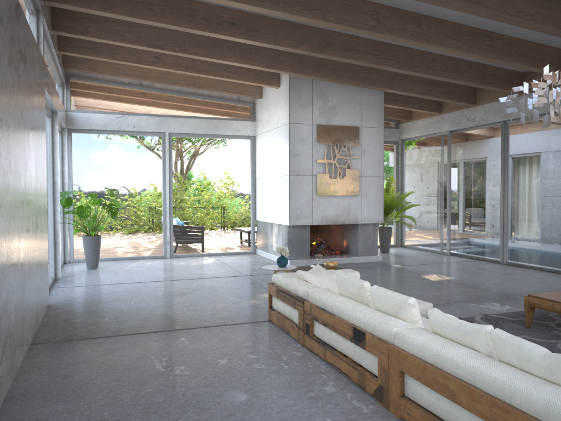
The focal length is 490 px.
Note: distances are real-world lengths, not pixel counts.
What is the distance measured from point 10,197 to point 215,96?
756 centimetres

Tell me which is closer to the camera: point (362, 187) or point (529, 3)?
point (529, 3)

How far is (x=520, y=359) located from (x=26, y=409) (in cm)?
292

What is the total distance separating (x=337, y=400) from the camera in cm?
320

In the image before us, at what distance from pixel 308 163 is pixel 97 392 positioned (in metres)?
6.48

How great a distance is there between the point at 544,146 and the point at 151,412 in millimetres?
8032

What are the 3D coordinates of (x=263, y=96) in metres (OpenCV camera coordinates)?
(-0.36, -2.44, 10.42)

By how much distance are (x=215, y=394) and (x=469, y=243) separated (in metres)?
8.25

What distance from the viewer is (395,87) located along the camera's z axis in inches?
359

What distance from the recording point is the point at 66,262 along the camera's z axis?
972 cm

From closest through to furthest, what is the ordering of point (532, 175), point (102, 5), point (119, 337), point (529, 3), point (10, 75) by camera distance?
point (10, 75) < point (119, 337) < point (529, 3) < point (102, 5) < point (532, 175)

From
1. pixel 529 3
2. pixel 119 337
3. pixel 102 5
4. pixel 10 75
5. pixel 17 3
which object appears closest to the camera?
pixel 10 75

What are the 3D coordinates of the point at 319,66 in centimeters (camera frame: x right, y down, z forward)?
(69, -254, 856)

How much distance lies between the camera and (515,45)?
7064 mm

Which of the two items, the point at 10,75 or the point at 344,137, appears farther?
the point at 344,137

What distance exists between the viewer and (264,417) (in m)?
2.97

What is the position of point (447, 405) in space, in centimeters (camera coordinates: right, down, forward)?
(88, 103, 256)

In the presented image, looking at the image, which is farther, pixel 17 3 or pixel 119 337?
pixel 119 337

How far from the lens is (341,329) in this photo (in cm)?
364

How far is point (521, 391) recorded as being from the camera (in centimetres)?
212

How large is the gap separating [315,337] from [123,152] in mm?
7300

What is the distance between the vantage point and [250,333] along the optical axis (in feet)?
15.6

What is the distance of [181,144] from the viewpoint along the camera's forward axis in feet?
34.4
